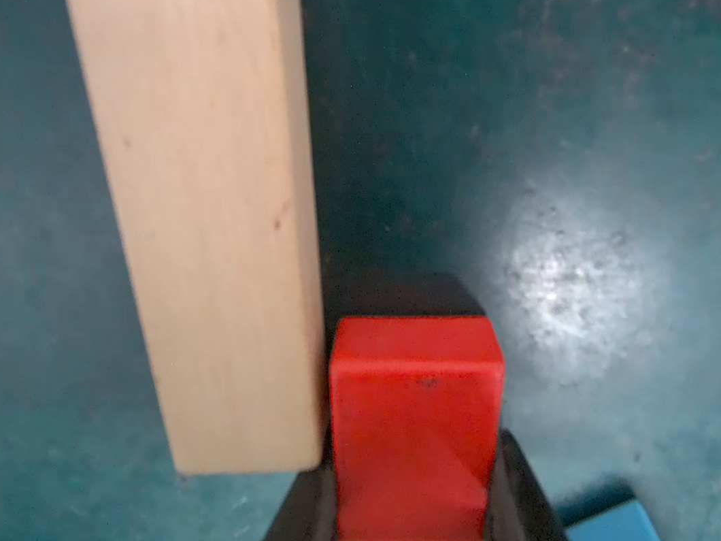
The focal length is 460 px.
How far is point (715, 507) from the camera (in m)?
0.099
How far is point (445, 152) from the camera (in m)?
0.072
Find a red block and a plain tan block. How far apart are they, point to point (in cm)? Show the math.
Red block: at (416, 427), depth ~ 7.5 cm
Plain tan block: at (203, 208), depth ~ 6.0 cm
Offset across the image ~ 4.4 cm
Depth offset = 7.5 - 6.0 = 1.5 cm
Total distance = sqrt(offset across the image**2 + depth offset**2) = sqrt(4.4**2 + 1.5**2) = 4.6 cm
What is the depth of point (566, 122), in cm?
7.1
